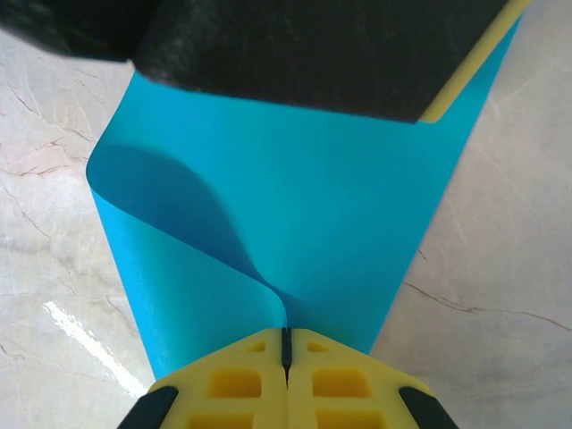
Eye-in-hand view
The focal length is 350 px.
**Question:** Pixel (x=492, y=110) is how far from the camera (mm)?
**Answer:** 80

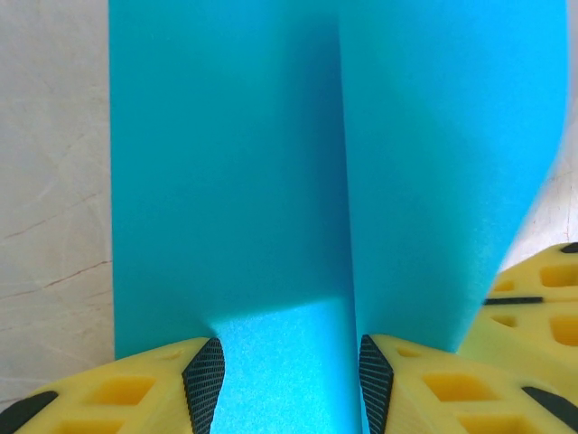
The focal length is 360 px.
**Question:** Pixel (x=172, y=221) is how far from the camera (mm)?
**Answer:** 74

